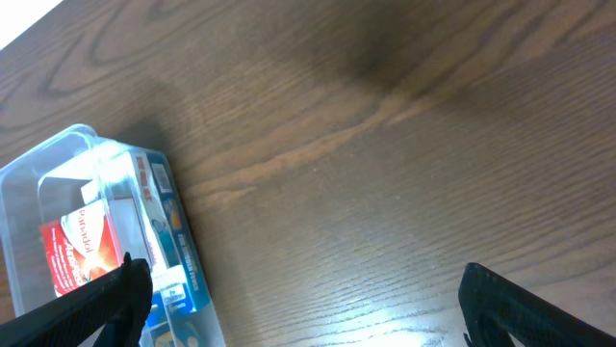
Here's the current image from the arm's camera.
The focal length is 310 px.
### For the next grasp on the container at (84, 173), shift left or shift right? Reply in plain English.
With respect to the fingers, the container at (84, 173) is located on the left.

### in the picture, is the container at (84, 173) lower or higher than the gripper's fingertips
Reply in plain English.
The container at (84, 173) is higher in the picture.

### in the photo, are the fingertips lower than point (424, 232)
Yes.

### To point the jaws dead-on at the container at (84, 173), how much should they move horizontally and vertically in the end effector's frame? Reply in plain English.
The sideways and vertical offset from the gripper's axis to the container at (84, 173) is 23.5 centimetres to the left and 6.6 centimetres down.

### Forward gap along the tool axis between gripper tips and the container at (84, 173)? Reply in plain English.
Measured along the approach axis, the fingertips are short of the container at (84, 173) by 22.4 centimetres.

